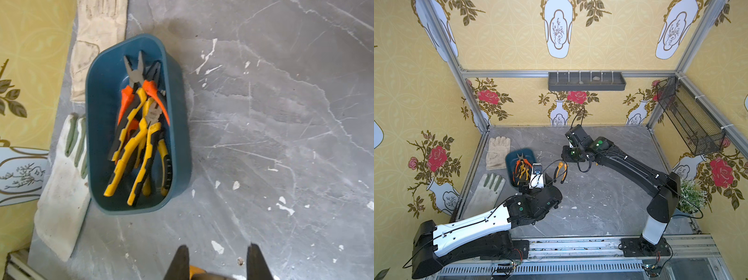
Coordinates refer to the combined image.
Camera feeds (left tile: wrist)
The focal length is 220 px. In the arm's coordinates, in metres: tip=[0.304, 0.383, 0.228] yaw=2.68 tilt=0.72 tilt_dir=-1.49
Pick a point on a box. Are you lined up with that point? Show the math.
Box: at (98, 89)
Where the gripper would land if it went straight down: (214, 257)
Offset right in the image: about -0.293 m
Offset up in the image: about 0.157 m
Image right, in the arm's axes = (cos(yaw), sin(yaw)) = (cos(2.68), sin(2.68)) = (-0.895, 0.445)
Image up, in the arm's axes = (-sin(yaw), cos(yaw)) = (-0.445, -0.895)
Move = offset right * image right + offset up * image up = -0.293 * (-0.895, 0.445) + 0.157 * (-0.445, -0.895) = (0.192, -0.271) m
Target = tip + move = (0.304, 0.383) + (0.192, -0.271) = (0.496, 0.112) m
Distance to move = sqrt(0.192^2 + (-0.271)^2) = 0.332 m
Lined up (within 0.02 m)? 0.332 >= 0.02, so no
